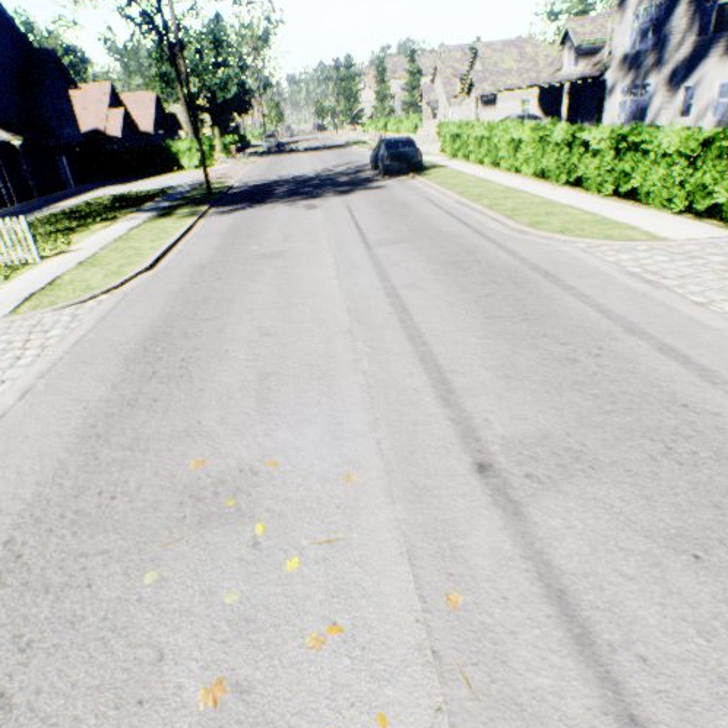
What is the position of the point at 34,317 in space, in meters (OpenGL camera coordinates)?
(-6.14, 0.87, -8.28)

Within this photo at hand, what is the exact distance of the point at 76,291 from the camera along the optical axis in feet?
30.7

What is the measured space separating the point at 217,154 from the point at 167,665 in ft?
210

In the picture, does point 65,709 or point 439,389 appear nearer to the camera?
point 65,709

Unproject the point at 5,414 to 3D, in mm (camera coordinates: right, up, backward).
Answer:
(-4344, -598, -5426)

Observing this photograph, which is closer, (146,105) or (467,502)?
(467,502)

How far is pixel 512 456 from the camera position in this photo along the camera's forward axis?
4.28m

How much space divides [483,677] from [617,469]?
6.99 feet

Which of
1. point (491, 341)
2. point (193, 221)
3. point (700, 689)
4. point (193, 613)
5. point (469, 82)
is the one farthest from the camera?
point (469, 82)

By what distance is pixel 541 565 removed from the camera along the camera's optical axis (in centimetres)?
332

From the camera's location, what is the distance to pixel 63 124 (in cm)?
3039

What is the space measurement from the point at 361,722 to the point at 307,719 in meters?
0.29

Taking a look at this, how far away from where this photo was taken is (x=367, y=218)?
13.9 meters

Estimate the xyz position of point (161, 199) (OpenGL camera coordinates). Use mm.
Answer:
(-9779, 7962, -21507)

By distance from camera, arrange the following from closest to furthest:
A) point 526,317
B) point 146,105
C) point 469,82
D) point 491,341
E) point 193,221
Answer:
point 491,341 → point 526,317 → point 193,221 → point 469,82 → point 146,105

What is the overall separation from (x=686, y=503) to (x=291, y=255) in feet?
29.7

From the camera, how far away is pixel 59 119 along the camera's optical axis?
3223cm

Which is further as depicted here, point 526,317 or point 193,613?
point 526,317

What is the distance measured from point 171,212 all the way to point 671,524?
1851cm

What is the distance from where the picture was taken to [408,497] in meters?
3.92

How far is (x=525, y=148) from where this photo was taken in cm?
1740

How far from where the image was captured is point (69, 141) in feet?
102

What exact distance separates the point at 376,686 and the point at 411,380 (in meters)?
3.26
